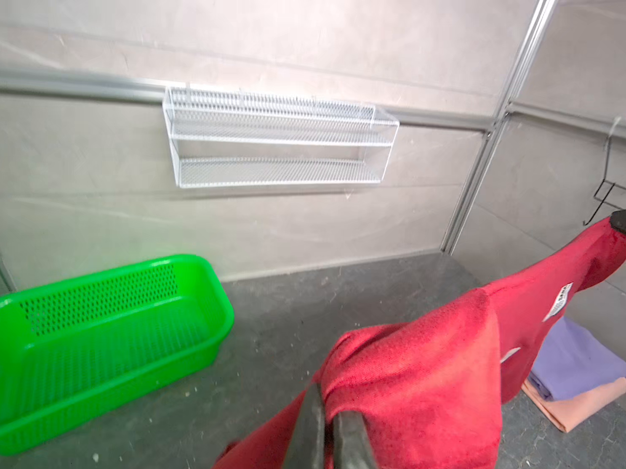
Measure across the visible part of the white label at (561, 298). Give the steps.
True size ≈ 4.1 cm
Edge pixels: (551, 316), (571, 282)
Size in the image = √((571 − 551)² + (316 − 282)²) = 39 px
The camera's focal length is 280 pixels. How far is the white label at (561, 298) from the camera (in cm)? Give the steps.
Depth = focal length × true size ÷ size in the image = 280 × 4.1 ÷ 39 = 29.4 cm
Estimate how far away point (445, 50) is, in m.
0.671
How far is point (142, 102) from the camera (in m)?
0.509
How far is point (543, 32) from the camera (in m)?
0.714
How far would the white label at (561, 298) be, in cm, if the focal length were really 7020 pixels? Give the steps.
Depth = focal length × true size ÷ size in the image = 7020 × 4.1 ÷ 39 = 738.0 cm
